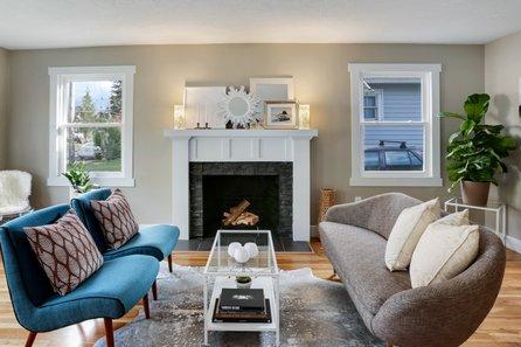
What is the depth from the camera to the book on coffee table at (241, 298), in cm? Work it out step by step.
Edges: (218, 300), (265, 300)
True span parallel to the image plane ≈ 28.6 cm
Span in the image = 265 - 218 = 47 px
Focal length ≈ 360 px
Depth = focal length * true span / span in the image = 360 * 28.6 / 47 = 219.1 cm
